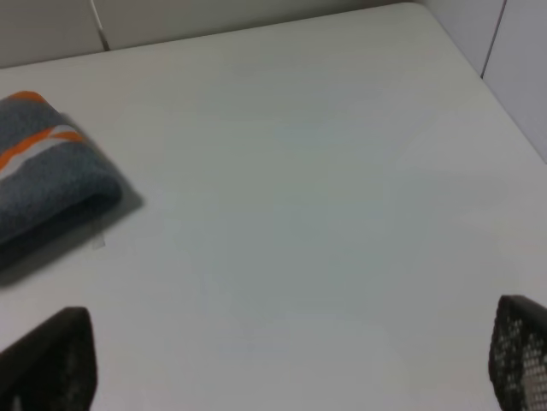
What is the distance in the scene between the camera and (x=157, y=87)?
1.959 ft

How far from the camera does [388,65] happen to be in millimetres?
608

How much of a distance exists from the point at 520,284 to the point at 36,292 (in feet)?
1.289

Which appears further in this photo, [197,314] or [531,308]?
[197,314]

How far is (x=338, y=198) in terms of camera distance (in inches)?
19.11

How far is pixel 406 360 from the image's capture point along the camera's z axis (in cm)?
38.6

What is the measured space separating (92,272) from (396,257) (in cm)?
25.7

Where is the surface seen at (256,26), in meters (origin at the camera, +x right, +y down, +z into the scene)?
(-0.023, -0.232, 0.678)

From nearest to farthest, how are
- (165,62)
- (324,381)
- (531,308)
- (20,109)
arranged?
(531,308) → (324,381) → (20,109) → (165,62)

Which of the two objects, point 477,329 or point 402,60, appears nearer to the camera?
point 477,329

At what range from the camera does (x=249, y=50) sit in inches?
25.06

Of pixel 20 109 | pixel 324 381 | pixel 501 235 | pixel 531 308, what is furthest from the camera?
pixel 20 109

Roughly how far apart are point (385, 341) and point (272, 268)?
0.354 ft

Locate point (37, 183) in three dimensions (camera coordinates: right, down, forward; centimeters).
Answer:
(-20.4, -1.9, 45.1)

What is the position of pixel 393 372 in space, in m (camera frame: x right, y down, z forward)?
(0.086, 0.121, 0.380)

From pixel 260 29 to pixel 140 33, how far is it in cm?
14.8

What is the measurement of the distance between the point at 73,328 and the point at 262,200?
377mm

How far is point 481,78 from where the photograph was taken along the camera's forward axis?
0.592 m

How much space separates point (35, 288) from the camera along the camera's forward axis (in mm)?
434

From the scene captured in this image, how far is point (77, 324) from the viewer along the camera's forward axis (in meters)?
0.114

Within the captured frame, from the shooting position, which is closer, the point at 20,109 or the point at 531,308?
the point at 531,308

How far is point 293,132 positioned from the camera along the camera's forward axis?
0.544 meters

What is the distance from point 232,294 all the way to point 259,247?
0.168 feet
